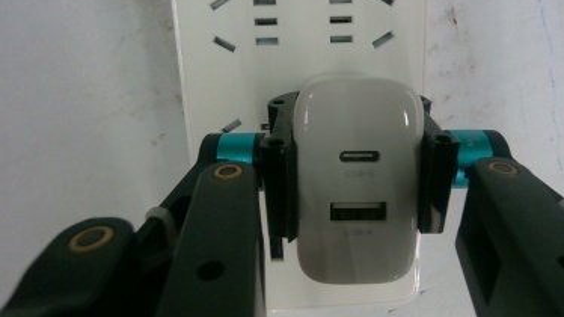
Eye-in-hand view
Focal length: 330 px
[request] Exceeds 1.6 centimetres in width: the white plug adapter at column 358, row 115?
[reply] yes
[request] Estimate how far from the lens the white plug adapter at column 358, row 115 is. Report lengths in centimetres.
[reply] 9 centimetres
